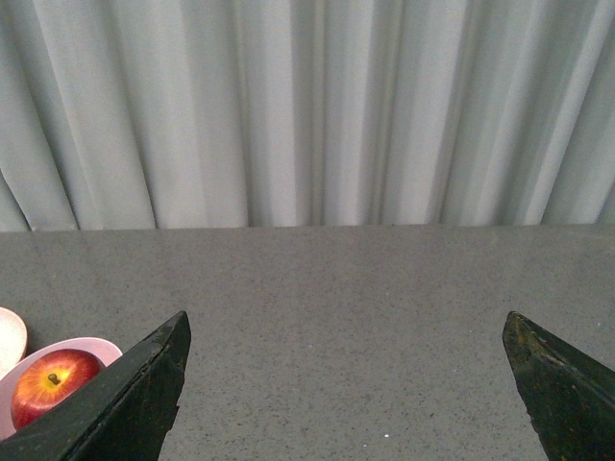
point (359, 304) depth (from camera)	53.6 centimeters
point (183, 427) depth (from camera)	37.7 centimeters
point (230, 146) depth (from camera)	65.1 centimeters
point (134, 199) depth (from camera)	68.6 centimeters
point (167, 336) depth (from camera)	8.6 centimeters
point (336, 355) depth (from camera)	45.6 centimeters
